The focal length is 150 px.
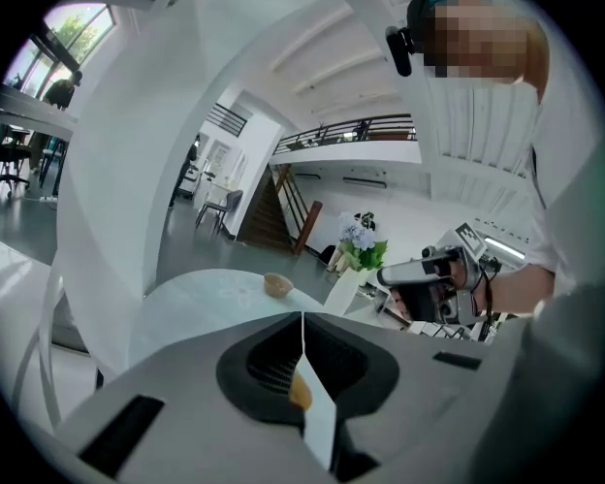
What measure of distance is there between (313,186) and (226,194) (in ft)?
9.59

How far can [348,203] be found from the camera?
3719 millimetres

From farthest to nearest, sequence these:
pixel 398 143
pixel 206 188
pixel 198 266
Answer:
pixel 206 188 > pixel 398 143 > pixel 198 266

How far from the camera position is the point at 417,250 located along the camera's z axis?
2.53 metres

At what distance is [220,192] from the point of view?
2363 millimetres

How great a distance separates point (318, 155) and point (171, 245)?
3533mm

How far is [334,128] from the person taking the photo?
135.85 inches

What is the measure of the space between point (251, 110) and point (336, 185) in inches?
171.40

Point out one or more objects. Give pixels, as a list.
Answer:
- container (299, 391)

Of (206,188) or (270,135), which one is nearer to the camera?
(270,135)

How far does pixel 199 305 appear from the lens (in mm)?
300

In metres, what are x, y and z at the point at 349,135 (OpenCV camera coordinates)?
(1.165, -2.647, 3.068)

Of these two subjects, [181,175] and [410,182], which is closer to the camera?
[181,175]

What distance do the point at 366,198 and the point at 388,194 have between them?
553mm

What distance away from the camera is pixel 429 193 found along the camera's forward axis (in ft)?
8.20

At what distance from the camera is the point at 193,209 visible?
9.354ft

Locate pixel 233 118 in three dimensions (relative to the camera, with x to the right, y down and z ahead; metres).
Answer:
(-2.433, -4.313, 3.945)

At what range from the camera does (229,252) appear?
6.157 ft
